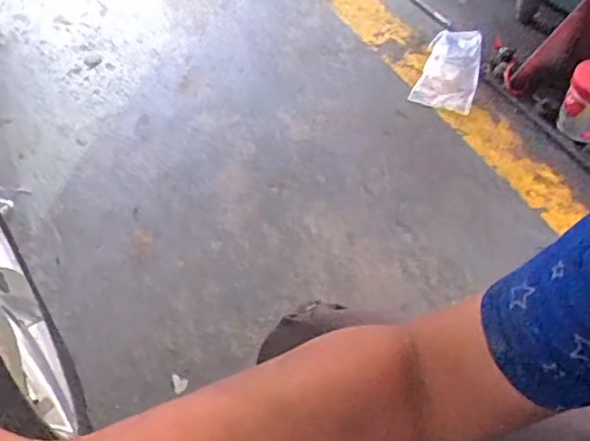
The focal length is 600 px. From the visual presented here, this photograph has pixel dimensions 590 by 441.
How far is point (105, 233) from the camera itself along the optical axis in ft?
3.349

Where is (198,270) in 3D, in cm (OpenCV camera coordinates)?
(-15.8, 8.1, 97.3)

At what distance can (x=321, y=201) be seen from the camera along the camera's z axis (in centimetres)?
108.4

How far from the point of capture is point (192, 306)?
0.936 metres

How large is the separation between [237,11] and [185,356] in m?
0.836

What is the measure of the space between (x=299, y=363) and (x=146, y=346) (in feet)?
1.994

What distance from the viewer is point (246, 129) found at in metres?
1.188

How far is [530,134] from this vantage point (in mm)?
1185

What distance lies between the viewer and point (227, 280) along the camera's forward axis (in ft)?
3.163

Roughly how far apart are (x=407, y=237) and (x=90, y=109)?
67.7 centimetres

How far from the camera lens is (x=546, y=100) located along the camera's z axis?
1.201 metres

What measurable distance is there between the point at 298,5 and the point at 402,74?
302mm

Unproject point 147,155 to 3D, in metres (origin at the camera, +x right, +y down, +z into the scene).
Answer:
(-0.276, -0.121, 1.112)

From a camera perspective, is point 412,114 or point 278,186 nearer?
point 278,186

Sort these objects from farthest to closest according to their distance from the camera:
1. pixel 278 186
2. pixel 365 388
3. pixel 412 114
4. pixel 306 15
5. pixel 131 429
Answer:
pixel 306 15 > pixel 412 114 > pixel 278 186 > pixel 365 388 > pixel 131 429

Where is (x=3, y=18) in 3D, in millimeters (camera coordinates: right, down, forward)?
(-677, -470, 1384)

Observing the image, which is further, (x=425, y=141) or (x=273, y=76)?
(x=273, y=76)

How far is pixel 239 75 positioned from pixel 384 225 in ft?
1.572

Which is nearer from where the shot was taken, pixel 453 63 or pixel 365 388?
pixel 365 388

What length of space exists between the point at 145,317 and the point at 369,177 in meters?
0.478

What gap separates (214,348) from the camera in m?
0.892

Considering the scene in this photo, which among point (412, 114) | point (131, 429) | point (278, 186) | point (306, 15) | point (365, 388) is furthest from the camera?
point (306, 15)

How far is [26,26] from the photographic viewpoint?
4.513ft
